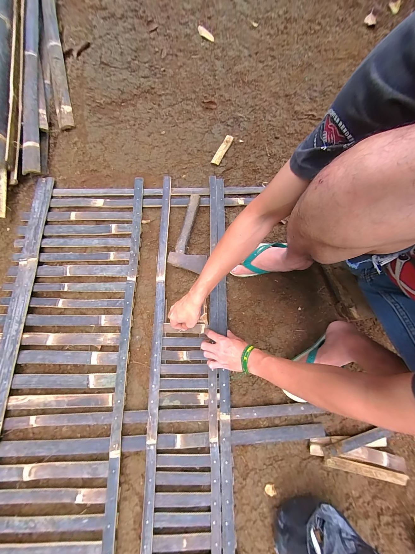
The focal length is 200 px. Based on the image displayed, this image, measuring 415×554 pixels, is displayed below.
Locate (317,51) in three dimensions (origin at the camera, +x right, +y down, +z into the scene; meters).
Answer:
(0.490, -1.008, 0.898)

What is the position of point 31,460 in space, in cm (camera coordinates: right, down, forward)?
(-44.4, 46.3, 50.8)

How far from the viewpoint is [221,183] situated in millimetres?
721

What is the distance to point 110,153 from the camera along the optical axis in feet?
2.480

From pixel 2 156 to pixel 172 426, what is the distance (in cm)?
98.6

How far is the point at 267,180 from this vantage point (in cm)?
74.0

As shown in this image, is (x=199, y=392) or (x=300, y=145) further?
(x=199, y=392)

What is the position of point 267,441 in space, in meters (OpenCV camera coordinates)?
(0.157, 0.427, 0.522)

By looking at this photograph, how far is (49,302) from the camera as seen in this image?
1.988 feet

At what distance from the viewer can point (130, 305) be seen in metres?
0.597

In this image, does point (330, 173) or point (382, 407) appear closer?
point (330, 173)

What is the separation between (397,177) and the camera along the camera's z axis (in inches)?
6.17

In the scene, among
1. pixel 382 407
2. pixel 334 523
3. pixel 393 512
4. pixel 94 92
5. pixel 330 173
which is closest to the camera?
pixel 330 173

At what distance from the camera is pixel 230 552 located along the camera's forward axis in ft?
1.481

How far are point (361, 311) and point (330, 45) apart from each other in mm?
1197

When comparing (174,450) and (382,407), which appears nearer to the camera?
(382,407)

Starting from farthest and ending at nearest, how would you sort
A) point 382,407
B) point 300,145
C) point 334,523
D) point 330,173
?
point 334,523 → point 300,145 → point 382,407 → point 330,173

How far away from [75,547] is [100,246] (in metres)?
0.749

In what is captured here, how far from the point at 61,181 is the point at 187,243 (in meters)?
0.522

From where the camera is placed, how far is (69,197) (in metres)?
0.697

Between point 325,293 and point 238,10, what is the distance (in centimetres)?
132.2

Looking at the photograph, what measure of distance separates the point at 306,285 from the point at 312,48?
1095mm

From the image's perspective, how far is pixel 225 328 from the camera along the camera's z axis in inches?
23.06
